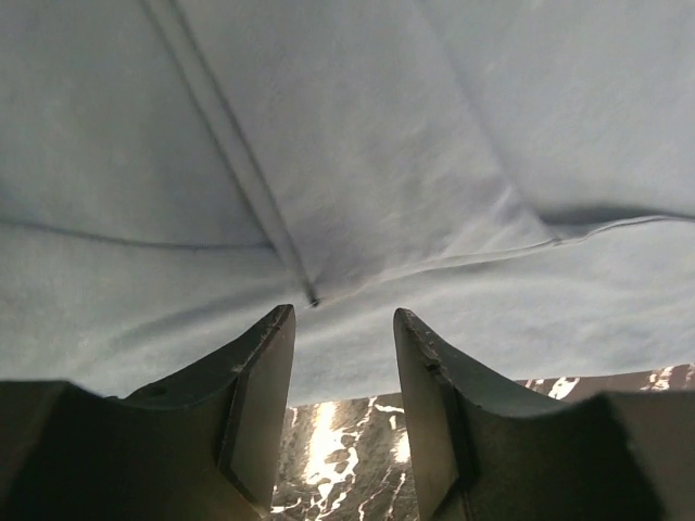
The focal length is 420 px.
Tell me the distance from the camera to pixel (202, 284).
6.0 inches

How much is the distance from pixel (285, 430) to pixel (544, 141)?
7.0 inches

pixel (544, 141) or pixel (141, 217) nearer to camera
pixel (141, 217)

